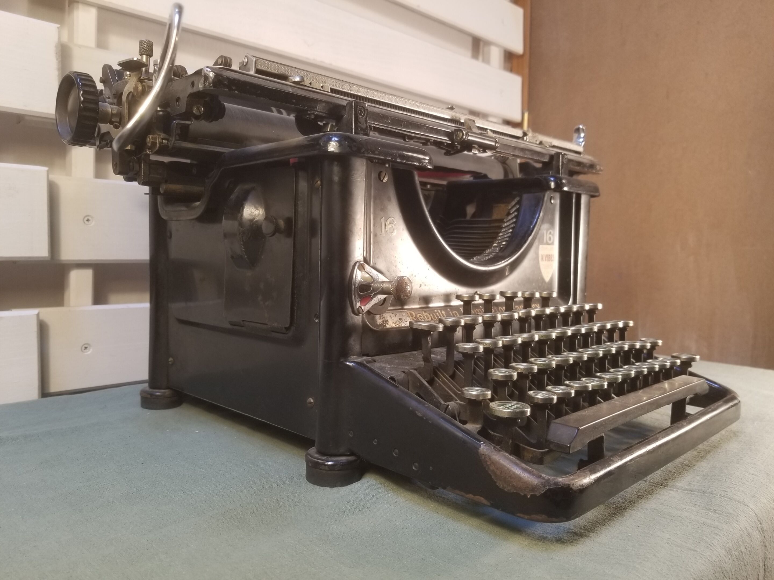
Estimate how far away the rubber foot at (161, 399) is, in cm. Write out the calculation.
Edges: (140, 397), (183, 401)
Real size ≈ 3.9 cm
Size in the image = √((183 - 140)² + (401 - 397)²) = 43 px
Focal length ≈ 580 px
Distance = focal length × real size / size in the image = 580 × 3.9 / 43 = 52.6 cm
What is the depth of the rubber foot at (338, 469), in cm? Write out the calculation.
Edges: (305, 459), (364, 472)
Real size ≈ 3.7 cm
Size in the image = √((364 - 305)² + (472 - 459)²) = 60 px
Distance = focal length × real size / size in the image = 580 × 3.7 / 60 = 35.8 cm
